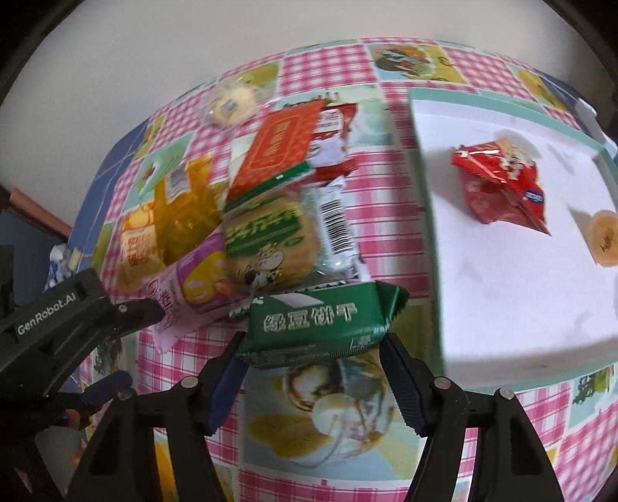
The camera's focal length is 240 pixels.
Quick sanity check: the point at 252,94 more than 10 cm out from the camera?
yep

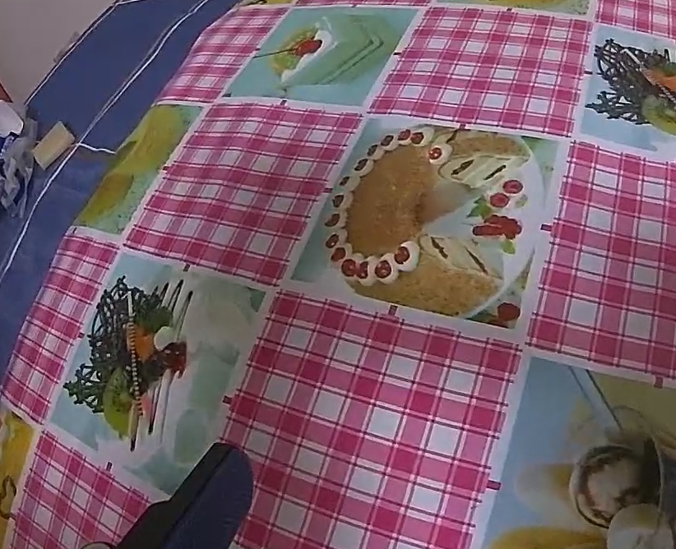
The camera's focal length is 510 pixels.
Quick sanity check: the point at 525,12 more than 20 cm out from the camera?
yep

